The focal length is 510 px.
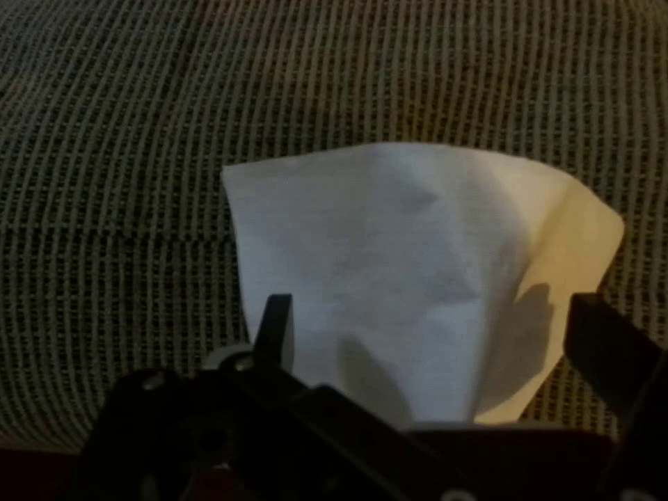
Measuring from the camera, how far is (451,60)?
20.9 centimetres

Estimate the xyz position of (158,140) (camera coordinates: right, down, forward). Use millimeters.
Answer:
(-68, -43, 199)

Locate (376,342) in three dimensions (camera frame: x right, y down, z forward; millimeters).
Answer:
(14, 31, 170)

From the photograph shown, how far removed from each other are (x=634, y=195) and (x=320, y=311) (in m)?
0.120

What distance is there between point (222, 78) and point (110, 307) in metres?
0.102

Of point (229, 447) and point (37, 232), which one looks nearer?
point (229, 447)

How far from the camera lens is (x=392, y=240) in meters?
0.171

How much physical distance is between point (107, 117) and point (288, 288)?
0.343 ft

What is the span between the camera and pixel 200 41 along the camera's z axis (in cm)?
22.7

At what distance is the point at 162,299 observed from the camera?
0.625ft

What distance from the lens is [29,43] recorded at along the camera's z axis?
0.233 m

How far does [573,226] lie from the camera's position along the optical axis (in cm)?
17.3

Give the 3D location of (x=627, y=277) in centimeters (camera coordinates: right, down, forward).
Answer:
(10.6, 1.0, 18.4)

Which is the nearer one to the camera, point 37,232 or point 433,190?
point 433,190

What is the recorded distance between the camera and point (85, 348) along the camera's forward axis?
0.193m

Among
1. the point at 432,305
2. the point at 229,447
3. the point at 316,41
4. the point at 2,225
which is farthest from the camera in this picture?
the point at 316,41

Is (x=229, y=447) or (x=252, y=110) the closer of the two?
(x=229, y=447)

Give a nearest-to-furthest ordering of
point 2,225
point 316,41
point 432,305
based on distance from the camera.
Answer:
1. point 432,305
2. point 2,225
3. point 316,41

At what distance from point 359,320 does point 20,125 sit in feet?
0.511

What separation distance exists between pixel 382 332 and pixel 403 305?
0.012m

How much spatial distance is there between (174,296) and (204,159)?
53 mm

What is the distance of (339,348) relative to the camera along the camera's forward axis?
172mm

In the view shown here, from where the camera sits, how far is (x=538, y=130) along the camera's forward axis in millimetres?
196
